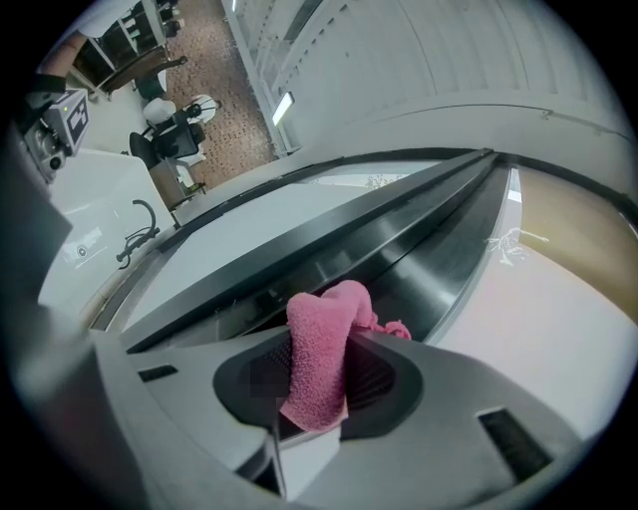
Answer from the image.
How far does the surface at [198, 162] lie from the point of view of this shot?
It's about 2.90 m away.
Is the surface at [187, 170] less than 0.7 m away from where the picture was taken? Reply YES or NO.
NO.
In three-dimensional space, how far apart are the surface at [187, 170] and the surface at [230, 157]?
Around 2.11 m, point to point.
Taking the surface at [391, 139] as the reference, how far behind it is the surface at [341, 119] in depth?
Just about 0.41 m.
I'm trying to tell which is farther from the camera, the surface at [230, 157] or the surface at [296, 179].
The surface at [230, 157] is farther.
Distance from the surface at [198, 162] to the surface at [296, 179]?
Somewhere around 3.32 m.
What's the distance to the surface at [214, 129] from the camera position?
Roughly 2.74 m.
